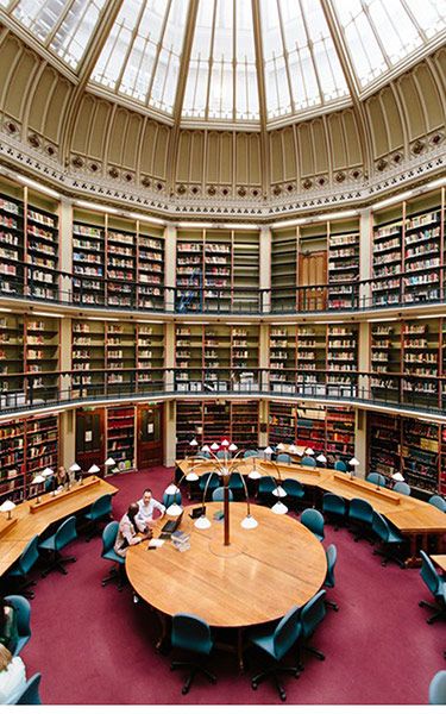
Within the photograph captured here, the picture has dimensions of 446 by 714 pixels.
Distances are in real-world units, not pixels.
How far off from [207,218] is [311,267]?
3.37 m

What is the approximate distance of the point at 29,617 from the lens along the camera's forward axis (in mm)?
3412

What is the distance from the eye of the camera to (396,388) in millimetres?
8258

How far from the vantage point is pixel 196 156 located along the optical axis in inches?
391

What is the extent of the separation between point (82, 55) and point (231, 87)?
3738 millimetres

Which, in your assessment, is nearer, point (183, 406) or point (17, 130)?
point (17, 130)

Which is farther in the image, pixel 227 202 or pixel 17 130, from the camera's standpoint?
pixel 227 202

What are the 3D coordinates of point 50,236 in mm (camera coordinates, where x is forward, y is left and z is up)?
(8258, 4231, 2962)

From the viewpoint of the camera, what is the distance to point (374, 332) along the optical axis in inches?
348

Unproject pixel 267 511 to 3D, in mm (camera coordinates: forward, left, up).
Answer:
(5594, -731, -2560)

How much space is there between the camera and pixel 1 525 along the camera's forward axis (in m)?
5.03

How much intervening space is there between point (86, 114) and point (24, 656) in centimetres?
1069

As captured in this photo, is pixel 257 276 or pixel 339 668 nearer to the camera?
pixel 339 668

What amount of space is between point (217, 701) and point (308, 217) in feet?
32.6

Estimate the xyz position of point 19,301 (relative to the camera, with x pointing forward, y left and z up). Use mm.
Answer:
(6906, 4173, 1135)

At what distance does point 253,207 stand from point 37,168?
5690mm

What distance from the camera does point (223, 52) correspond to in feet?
28.1

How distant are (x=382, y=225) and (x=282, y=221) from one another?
271 cm

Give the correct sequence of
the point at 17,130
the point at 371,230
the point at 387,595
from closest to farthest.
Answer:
the point at 387,595, the point at 17,130, the point at 371,230

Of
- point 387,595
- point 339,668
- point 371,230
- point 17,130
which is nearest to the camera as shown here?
point 339,668

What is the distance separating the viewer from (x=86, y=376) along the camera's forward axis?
8938 mm

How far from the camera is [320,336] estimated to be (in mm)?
9531

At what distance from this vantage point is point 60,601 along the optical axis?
446cm
